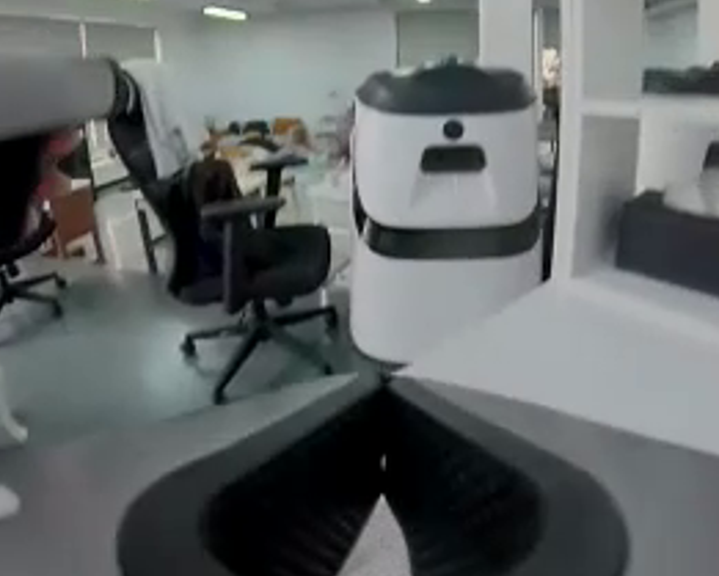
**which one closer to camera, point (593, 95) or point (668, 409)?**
point (668, 409)

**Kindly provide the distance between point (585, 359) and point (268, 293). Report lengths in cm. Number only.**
108.0

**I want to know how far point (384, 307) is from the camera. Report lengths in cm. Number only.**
126.3

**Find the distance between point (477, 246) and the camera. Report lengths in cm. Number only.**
110.0

